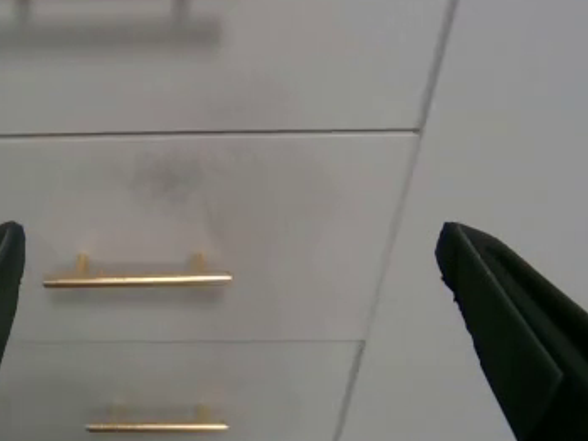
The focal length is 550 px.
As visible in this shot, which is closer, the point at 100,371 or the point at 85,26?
the point at 85,26

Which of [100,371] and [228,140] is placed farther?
[100,371]

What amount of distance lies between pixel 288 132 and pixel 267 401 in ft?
1.055

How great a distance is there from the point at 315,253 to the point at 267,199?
6.9 cm

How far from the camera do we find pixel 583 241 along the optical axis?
1.572ft

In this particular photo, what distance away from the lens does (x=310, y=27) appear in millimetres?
329

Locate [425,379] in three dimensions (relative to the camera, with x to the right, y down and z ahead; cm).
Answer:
(13.1, 16.3, 58.4)

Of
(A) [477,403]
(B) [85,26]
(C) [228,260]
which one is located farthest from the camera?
(A) [477,403]

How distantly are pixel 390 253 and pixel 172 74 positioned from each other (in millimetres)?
225

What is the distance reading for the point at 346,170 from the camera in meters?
0.398

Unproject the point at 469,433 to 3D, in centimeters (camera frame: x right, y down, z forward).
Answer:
(20.1, 25.0, 67.6)

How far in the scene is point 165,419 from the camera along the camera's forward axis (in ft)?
1.896

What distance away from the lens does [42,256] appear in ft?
1.344

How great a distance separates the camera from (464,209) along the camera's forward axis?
0.437 meters

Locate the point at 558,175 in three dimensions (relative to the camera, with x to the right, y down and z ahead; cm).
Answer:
(18.3, -3.1, 42.9)

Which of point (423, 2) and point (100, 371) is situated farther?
point (100, 371)

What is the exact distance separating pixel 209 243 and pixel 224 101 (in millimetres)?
120

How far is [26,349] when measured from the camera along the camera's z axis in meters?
0.478

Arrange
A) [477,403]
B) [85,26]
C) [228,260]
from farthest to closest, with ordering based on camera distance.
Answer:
1. [477,403]
2. [228,260]
3. [85,26]

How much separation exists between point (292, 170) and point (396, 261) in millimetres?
129

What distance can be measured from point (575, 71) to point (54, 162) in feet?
1.096

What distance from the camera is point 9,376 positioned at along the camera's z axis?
19.89 inches

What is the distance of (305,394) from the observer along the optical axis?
22.68 inches
